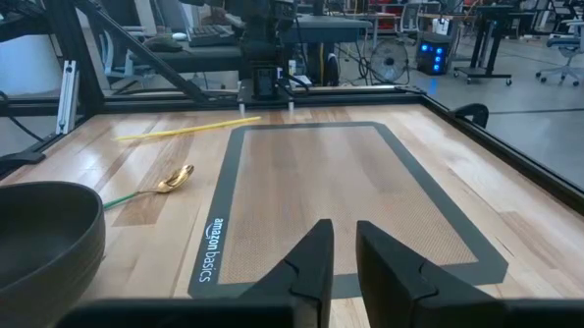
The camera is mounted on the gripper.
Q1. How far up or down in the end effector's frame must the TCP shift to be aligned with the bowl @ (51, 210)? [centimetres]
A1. down by 6.5

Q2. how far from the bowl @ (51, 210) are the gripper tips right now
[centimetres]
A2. 28.9

